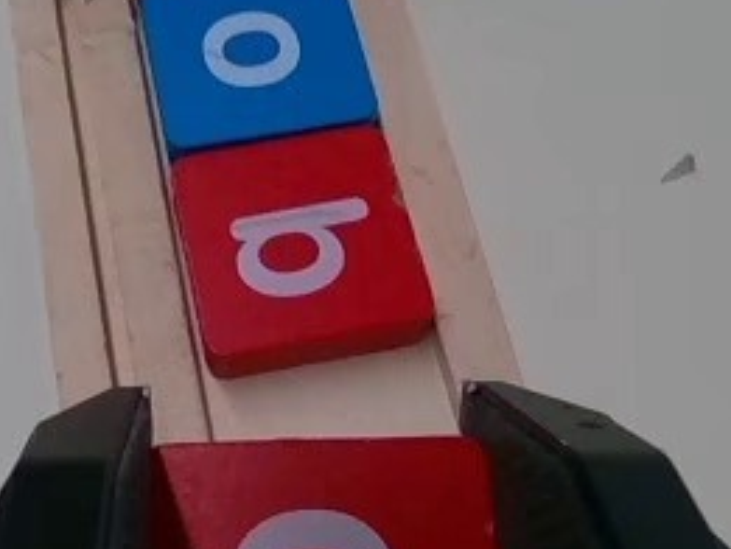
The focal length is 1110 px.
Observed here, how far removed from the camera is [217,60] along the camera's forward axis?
0.495 ft

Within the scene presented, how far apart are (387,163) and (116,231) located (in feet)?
0.13

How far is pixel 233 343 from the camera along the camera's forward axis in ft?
0.45

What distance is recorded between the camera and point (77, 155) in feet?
0.52

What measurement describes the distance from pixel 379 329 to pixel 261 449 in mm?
48

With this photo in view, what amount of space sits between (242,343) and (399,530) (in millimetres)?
49

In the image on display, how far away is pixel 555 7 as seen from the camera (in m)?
0.19

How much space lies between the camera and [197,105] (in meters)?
0.15

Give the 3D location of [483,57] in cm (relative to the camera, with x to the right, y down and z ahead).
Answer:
(1.8, -3.5, 18.3)

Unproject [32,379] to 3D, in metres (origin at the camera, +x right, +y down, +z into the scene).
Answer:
(-0.048, 0.015, 0.155)

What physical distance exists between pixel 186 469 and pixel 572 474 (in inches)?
1.27

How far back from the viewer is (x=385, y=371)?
0.15m

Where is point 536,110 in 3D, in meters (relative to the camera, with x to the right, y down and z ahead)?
(0.026, -0.026, 0.180)

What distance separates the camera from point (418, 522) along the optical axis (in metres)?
0.09

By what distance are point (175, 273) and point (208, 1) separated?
3.9 cm

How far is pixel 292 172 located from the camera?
14.6 centimetres

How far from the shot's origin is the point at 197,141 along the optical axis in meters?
0.14

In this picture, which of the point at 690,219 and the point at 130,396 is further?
the point at 690,219

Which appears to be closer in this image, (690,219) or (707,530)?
(707,530)
